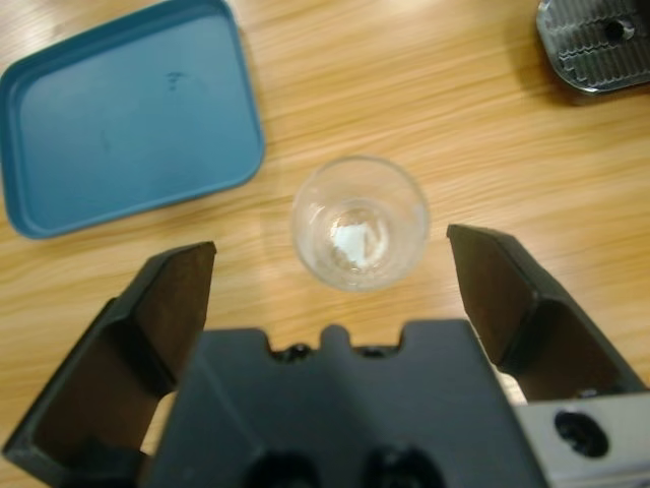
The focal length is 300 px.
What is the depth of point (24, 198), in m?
0.271
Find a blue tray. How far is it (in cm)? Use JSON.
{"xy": [129, 117], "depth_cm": 26.2}
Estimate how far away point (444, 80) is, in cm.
23.7
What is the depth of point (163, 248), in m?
0.258
